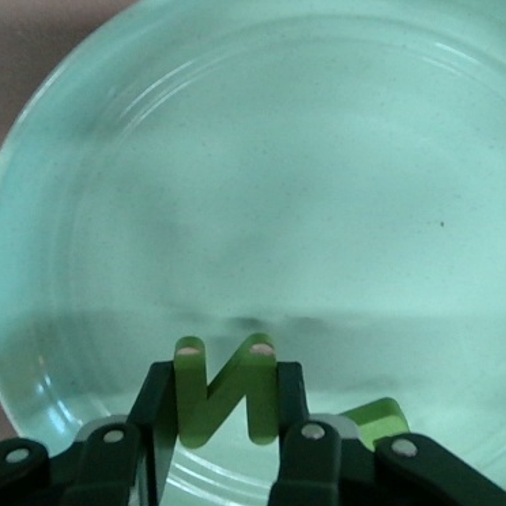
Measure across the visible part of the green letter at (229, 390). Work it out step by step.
True size ≈ 2.8 cm
Edge pixels: (176, 394), (277, 388)
Size in pixels = √((277 - 176)² + (394 - 388)²) = 101 px
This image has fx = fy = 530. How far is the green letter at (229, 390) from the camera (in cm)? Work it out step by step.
Distance = focal length · true size / size in pixels = 530 · 2.8 / 101 = 14.7 cm
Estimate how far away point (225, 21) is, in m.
0.134
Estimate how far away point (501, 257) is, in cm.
15.6
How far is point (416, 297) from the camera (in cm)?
16.2
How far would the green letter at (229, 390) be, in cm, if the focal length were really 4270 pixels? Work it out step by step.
Distance = focal length · true size / size in pixels = 4270 · 2.8 / 101 = 118.4 cm
